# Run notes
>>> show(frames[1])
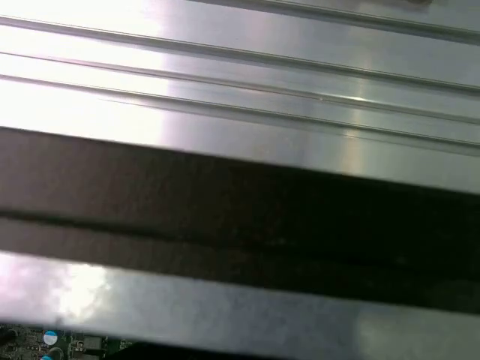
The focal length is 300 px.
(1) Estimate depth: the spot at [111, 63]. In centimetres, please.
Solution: 19.8
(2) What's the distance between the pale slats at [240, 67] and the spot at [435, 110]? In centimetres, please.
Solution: 13.2
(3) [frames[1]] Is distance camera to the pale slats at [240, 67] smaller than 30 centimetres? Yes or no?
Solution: yes
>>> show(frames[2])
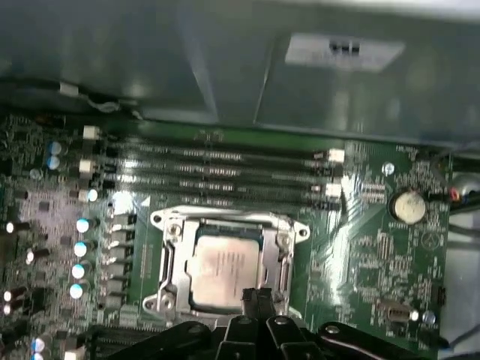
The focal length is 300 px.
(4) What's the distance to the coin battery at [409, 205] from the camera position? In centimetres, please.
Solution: 19.0
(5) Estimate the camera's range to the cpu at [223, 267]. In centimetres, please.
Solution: 18.6
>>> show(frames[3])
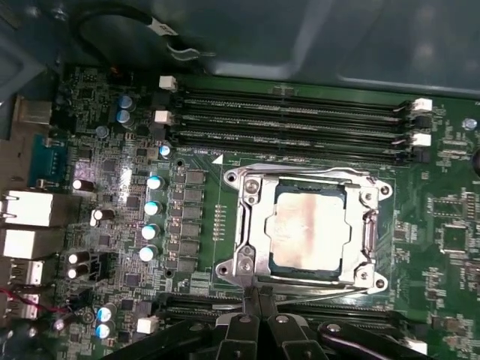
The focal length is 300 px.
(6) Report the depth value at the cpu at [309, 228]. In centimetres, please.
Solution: 17.3
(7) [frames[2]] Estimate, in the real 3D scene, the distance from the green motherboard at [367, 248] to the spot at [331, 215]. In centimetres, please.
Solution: 3.2
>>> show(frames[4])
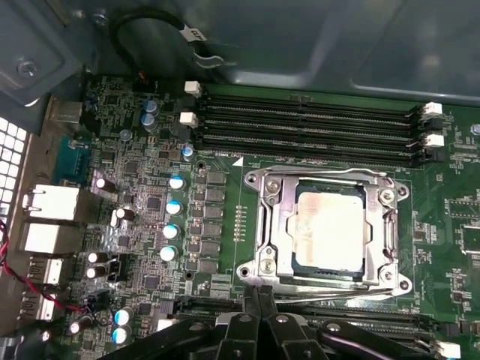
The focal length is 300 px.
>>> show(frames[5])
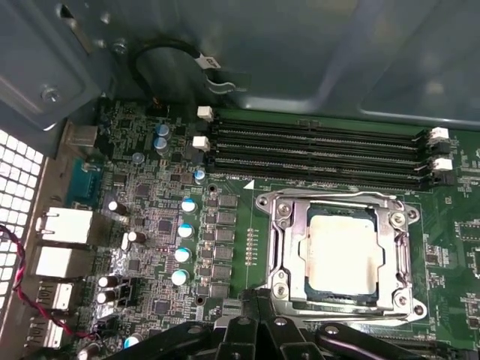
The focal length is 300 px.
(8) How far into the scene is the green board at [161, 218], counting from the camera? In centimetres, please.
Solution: 18.3
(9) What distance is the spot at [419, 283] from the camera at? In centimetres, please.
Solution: 17.7
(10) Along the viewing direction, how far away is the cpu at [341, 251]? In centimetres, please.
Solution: 17.3
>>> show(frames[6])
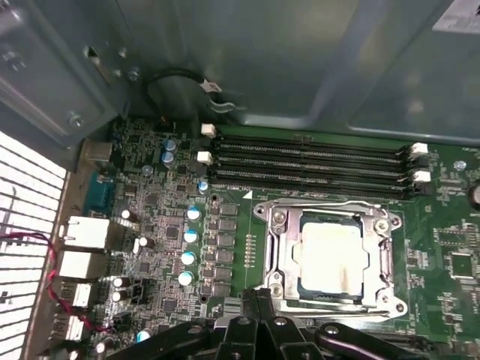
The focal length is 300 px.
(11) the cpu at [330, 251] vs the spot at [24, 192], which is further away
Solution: cpu at [330, 251]
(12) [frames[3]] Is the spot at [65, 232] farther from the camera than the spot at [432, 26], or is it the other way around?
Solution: spot at [65, 232]
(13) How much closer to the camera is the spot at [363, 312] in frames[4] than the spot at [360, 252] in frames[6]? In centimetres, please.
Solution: 2.6
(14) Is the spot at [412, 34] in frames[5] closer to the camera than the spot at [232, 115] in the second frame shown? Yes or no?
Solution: yes
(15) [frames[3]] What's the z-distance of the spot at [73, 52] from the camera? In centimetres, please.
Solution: 16.8
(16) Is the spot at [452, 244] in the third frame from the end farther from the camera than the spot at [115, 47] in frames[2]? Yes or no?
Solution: yes
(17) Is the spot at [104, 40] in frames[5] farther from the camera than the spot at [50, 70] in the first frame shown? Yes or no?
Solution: no
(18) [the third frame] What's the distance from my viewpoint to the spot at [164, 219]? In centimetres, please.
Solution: 18.1
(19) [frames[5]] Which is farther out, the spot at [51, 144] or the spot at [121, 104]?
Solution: spot at [121, 104]
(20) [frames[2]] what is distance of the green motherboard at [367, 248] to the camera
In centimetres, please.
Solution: 19.5
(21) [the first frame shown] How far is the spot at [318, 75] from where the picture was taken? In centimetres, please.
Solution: 19.7
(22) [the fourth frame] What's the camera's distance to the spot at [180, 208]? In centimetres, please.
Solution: 17.4
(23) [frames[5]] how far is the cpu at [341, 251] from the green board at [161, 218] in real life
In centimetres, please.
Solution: 10.9
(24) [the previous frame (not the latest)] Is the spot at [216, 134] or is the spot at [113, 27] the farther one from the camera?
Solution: spot at [216, 134]
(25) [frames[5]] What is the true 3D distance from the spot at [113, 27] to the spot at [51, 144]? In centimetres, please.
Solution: 6.9
